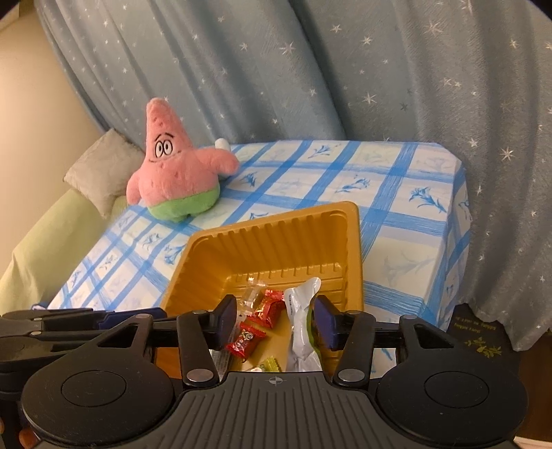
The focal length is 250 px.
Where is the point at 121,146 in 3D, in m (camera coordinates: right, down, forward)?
(-0.899, -0.542, 1.247)

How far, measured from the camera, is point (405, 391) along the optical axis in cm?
4.8

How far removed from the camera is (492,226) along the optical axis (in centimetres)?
50.0

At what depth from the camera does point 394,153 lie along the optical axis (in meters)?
0.416

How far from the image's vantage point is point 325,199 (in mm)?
394

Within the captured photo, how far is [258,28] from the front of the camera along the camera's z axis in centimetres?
38.8

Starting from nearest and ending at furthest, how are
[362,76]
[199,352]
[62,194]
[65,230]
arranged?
[199,352], [362,76], [65,230], [62,194]

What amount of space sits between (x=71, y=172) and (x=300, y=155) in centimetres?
135.7

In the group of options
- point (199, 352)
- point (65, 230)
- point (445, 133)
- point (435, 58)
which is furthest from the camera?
point (65, 230)

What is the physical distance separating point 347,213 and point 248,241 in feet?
0.405

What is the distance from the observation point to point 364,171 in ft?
1.343

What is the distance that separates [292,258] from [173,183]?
264mm

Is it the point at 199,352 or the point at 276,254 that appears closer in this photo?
the point at 199,352

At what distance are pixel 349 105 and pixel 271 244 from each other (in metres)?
0.421

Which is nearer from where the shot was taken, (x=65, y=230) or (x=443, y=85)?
(x=443, y=85)

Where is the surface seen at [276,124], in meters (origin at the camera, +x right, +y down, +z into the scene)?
(0.002, -0.362, 0.763)

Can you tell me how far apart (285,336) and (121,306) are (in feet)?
1.083

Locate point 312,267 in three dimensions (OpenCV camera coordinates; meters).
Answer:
(0.044, 0.034, 0.305)

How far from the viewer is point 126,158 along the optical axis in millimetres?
1227

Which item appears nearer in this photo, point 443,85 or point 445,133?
point 443,85

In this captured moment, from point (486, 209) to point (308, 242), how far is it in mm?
518

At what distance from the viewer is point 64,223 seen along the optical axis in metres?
1.104

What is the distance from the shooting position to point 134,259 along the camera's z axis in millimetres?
496
